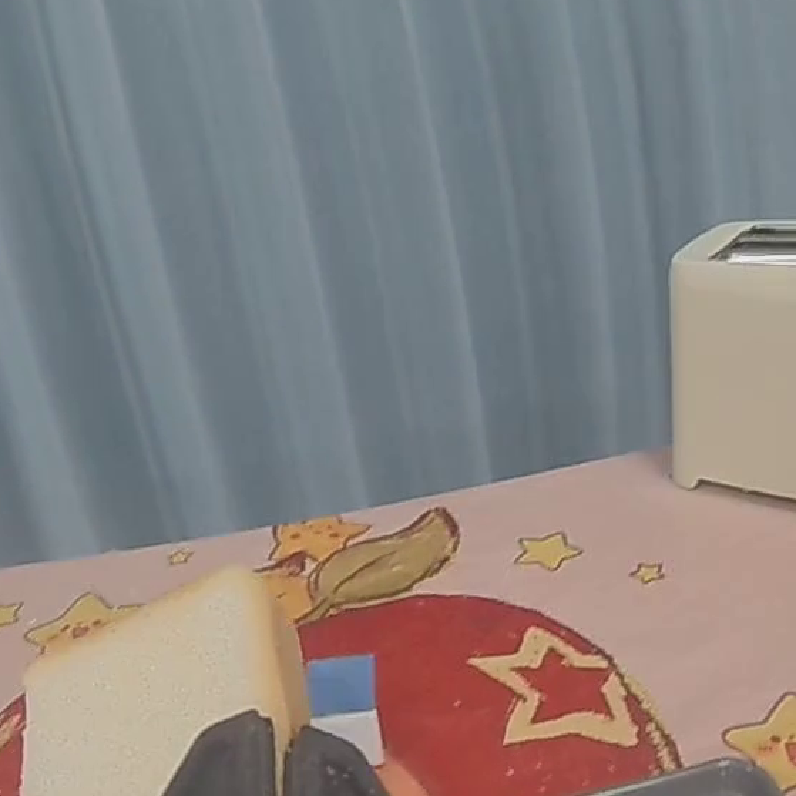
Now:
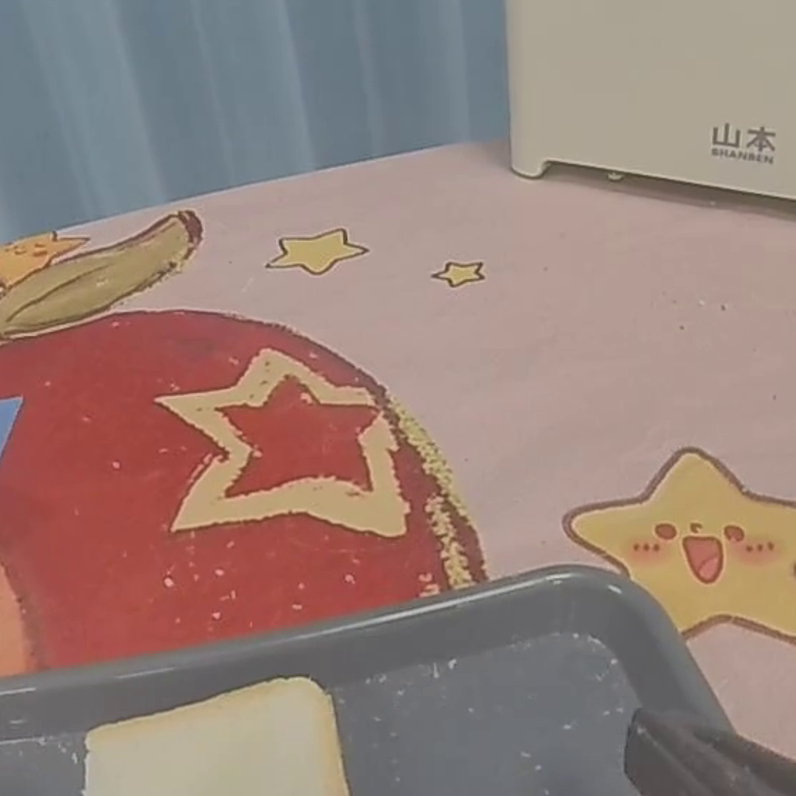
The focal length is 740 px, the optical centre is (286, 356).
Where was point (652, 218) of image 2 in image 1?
[772, 526]
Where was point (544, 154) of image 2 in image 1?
[698, 475]
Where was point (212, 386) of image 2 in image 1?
[503, 652]
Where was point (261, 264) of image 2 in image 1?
[510, 560]
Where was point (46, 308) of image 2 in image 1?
[360, 584]
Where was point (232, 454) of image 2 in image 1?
[528, 698]
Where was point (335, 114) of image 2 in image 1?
[499, 375]
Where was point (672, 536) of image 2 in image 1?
[779, 741]
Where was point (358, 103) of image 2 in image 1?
[520, 365]
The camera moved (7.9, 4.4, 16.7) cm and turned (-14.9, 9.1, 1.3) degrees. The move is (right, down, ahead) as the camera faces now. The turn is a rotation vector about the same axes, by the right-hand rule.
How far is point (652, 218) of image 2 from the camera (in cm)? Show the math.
Same point in image 1: (772, 526)
Lens distortion: too large to triangulate
Depth ≈ 28.8 cm
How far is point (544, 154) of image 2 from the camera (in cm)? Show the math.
Same point in image 1: (698, 475)
Lens distortion: too large to triangulate
Depth ≈ 33.2 cm
